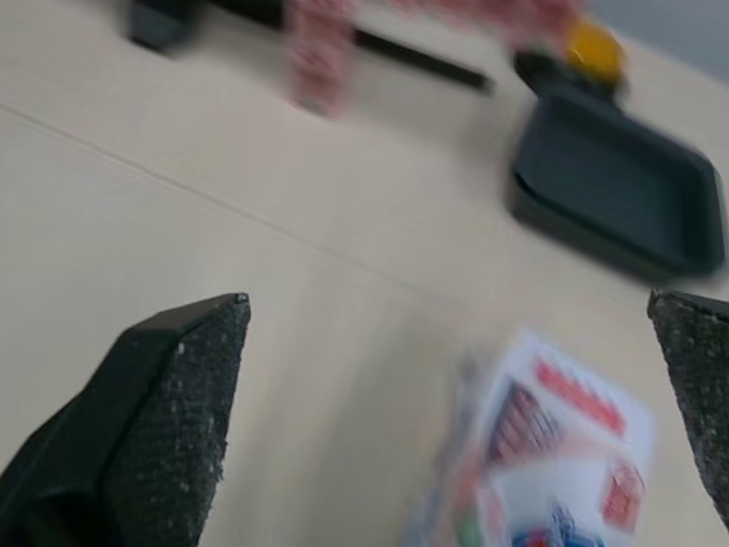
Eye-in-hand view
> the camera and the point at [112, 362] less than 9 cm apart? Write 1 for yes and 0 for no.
1
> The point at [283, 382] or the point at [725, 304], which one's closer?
The point at [725, 304]
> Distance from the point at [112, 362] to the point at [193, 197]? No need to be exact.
15 cm
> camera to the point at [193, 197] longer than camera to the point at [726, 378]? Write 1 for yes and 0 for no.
1
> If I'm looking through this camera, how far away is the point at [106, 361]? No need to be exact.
7 cm
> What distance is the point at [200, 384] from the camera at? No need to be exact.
8 cm
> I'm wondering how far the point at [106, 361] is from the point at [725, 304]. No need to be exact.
9 cm
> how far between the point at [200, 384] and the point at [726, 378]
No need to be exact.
7 cm
